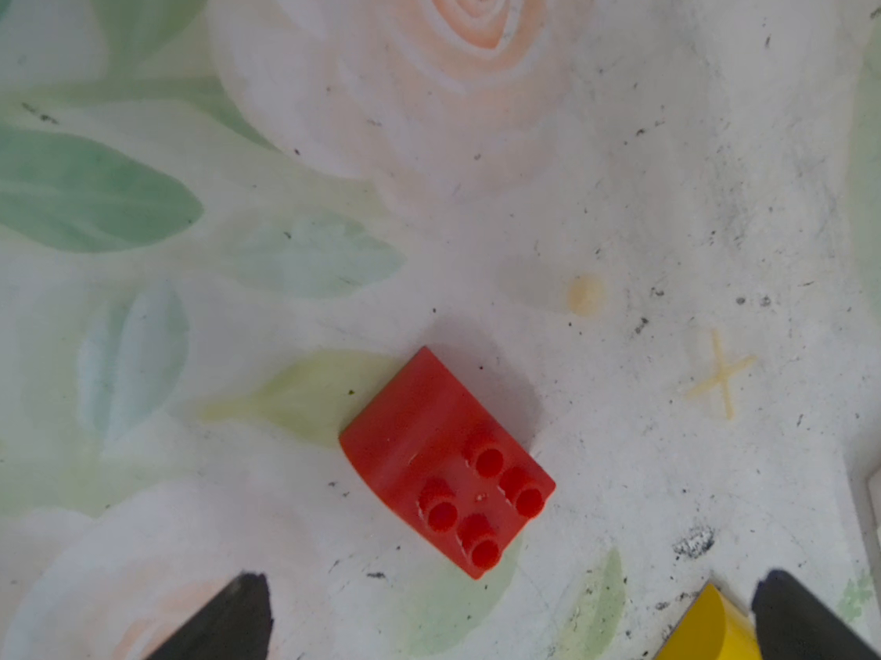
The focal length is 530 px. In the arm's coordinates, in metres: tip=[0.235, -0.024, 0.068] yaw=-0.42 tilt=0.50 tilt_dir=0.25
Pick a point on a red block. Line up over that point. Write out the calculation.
Red block: pixel (436, 457)
Going straight down, the gripper lands at: (450, 507)
Gap right in the picture ≈ -0.001 m
Gap up in the picture ≈ 0.010 m
Picture right, in the arm's axes = (cos(yaw), sin(yaw)) = (cos(-0.42), sin(-0.42)) = (0.913, -0.408)
Picture up, in the arm's axes = (-sin(yaw), cos(yaw)) = (0.408, 0.913)
Move = gap right × picture right + gap up × picture up = -0.001 × (0.913, -0.408) + 0.010 × (0.408, 0.913) = (0.003, 0.010) m
New position = tip + move = (0.235, -0.024) + (0.003, 0.010) = (0.238, -0.014) m
Length of the move = √(0.003² + 0.010²) = 0.010 m
Lined up to begin with (within 0.02 m)? 0.010 < 0.02, so yes
